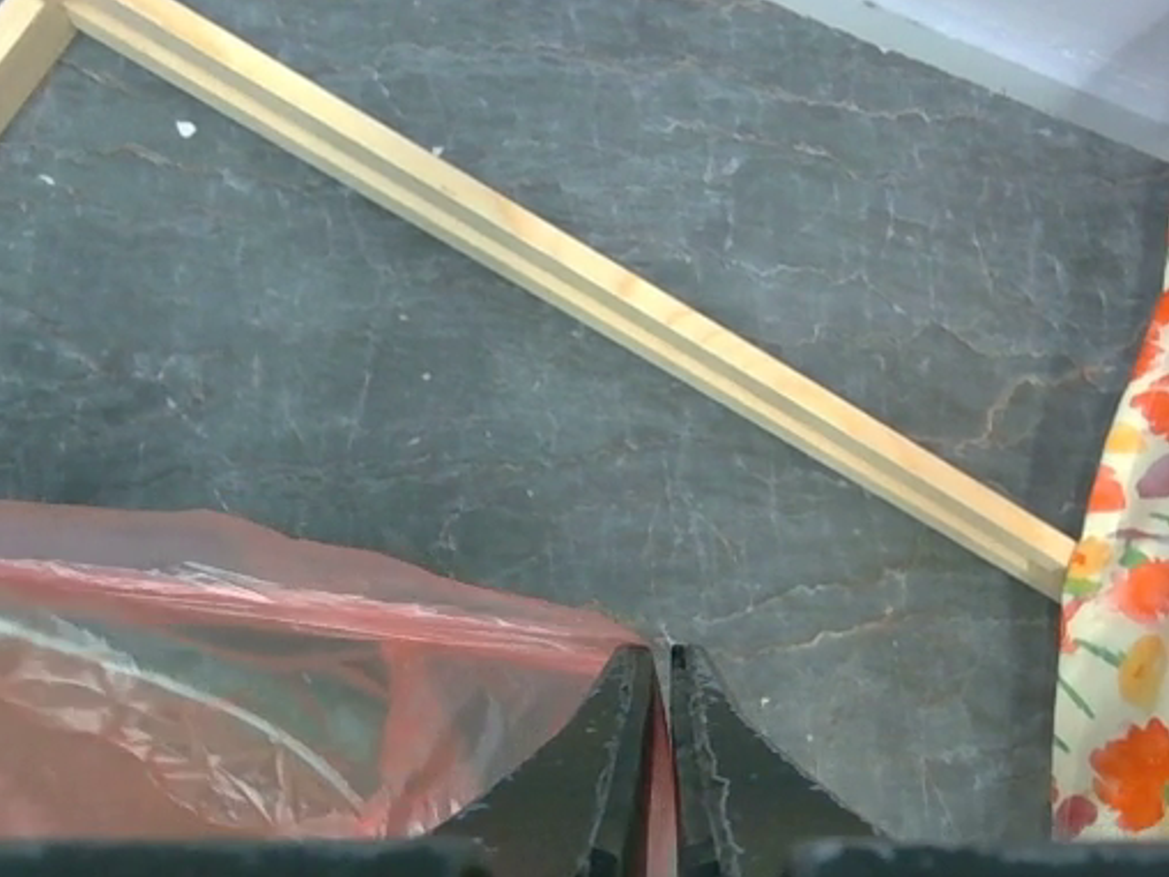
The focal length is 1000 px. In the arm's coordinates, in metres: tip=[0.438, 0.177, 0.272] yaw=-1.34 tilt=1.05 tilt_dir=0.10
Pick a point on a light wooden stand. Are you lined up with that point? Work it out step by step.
Light wooden stand: pixel (212, 54)
Spot straight below the gripper: (529, 687)
Offset right in the image ≈ -0.121 m
Offset up in the image ≈ 0.227 m
Image right, in the arm's axes = (cos(yaw), sin(yaw)) = (cos(-1.34), sin(-1.34)) = (0.229, -0.973)
Image up, in the arm's axes = (-sin(yaw), cos(yaw)) = (0.973, 0.229)
Move = offset right * image right + offset up * image up = -0.121 * (0.229, -0.973) + 0.227 * (0.973, 0.229) = (0.193, 0.170) m
Target = tip + move = (0.438, 0.177) + (0.193, 0.170) = (0.631, 0.347) m
Distance to move = sqrt(0.193^2 + 0.170^2) = 0.257 m
Lined up (within 0.02 m)? 0.257 >= 0.02, so no
